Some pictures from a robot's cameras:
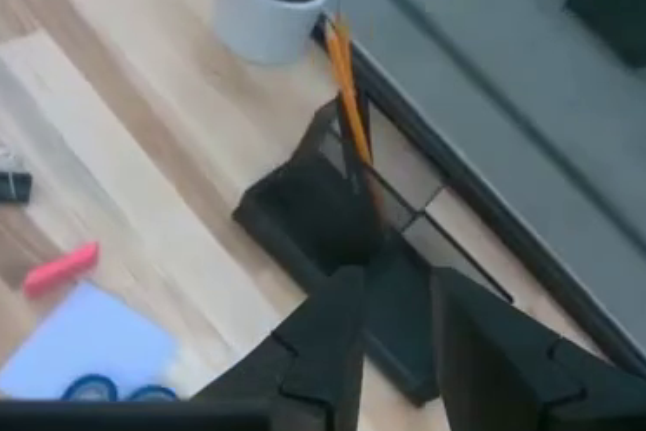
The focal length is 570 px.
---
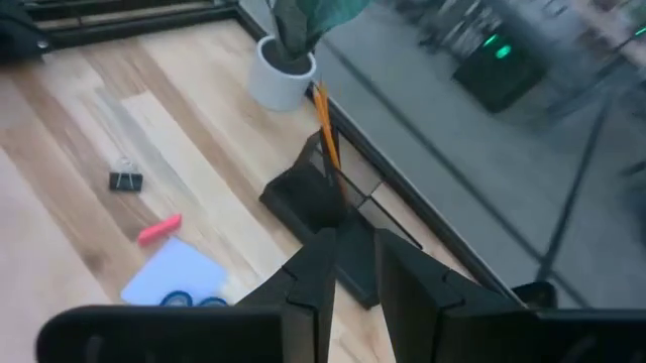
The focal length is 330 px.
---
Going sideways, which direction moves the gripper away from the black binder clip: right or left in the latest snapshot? Right
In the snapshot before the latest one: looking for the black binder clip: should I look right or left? Left
